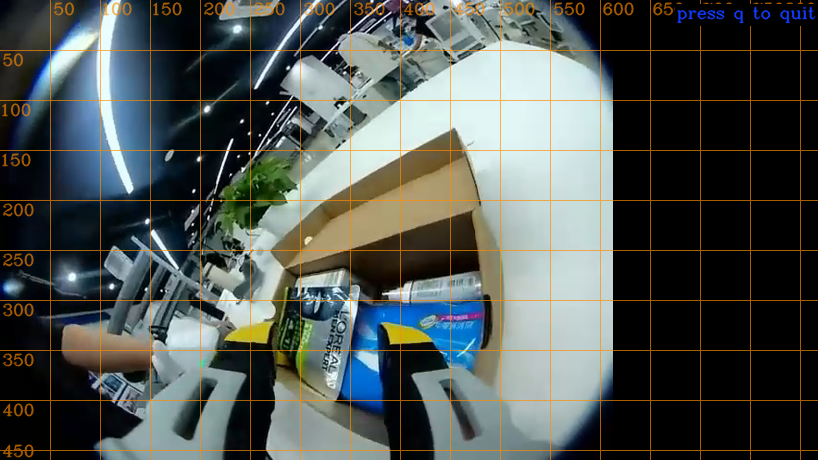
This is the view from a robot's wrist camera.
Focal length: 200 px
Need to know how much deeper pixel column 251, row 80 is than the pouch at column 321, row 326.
About 292 cm
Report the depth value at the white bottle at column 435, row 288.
About 16 cm
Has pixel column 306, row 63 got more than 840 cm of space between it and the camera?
No
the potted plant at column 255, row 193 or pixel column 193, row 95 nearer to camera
The potted plant at column 255, row 193
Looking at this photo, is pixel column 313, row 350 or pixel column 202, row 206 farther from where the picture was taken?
Pixel column 202, row 206
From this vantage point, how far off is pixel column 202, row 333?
About 17 cm
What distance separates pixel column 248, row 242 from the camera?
About 152 cm
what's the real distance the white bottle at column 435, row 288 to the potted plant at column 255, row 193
About 67 cm
